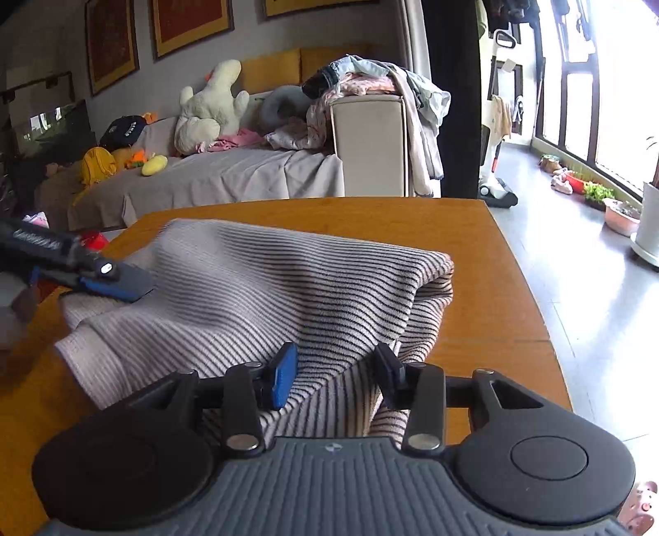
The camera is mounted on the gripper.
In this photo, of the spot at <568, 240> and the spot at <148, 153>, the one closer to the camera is the spot at <568, 240>.
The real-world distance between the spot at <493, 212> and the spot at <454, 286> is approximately 1.62 metres.
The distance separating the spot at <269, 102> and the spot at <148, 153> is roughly 0.99 metres.
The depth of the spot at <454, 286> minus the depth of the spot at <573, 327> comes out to -0.58 metres.
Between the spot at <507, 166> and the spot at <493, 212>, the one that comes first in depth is the spot at <493, 212>.
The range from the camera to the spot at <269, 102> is 1.39 metres.
